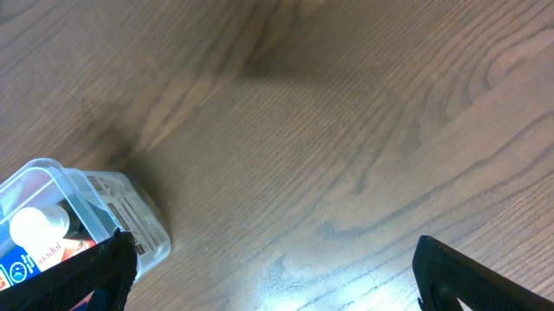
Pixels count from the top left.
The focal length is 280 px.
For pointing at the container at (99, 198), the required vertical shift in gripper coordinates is down.
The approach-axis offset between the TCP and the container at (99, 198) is 0.125 m.
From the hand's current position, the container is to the left.
